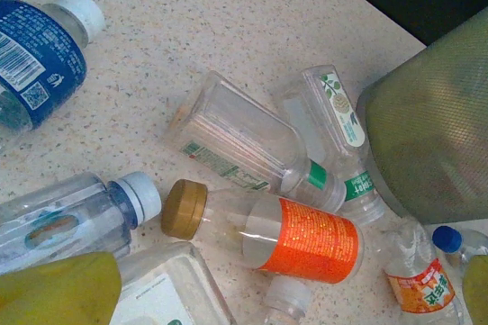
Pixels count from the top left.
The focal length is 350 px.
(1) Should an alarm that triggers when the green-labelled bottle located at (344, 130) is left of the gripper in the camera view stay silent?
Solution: yes
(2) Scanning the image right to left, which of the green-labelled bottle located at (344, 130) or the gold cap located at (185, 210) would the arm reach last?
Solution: the gold cap
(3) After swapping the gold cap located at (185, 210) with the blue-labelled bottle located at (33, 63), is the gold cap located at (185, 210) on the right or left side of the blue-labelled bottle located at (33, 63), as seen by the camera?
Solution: left
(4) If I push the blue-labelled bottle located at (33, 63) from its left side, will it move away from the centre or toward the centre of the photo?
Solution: toward the centre
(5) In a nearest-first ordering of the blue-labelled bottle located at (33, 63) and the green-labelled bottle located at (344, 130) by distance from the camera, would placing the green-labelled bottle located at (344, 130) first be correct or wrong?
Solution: wrong
